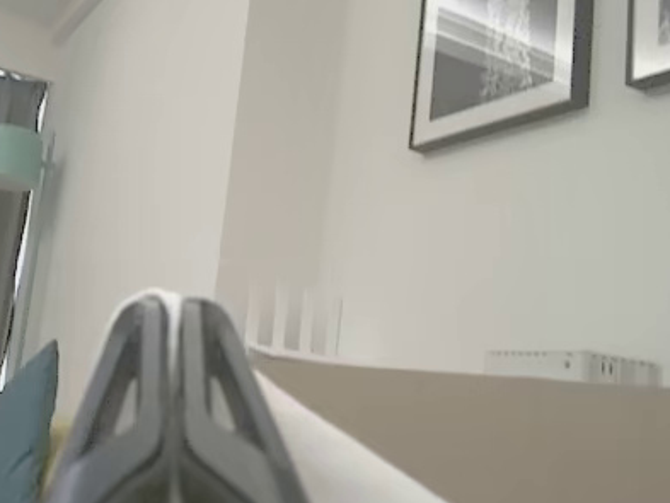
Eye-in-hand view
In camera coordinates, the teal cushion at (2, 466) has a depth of 162cm.
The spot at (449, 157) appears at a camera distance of 174cm.
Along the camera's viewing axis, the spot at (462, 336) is 161cm out.
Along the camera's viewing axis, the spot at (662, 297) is 130cm out.
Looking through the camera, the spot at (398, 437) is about 131cm away.
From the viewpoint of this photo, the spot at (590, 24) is 150cm away.
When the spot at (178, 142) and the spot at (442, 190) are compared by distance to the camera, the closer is the spot at (442, 190).
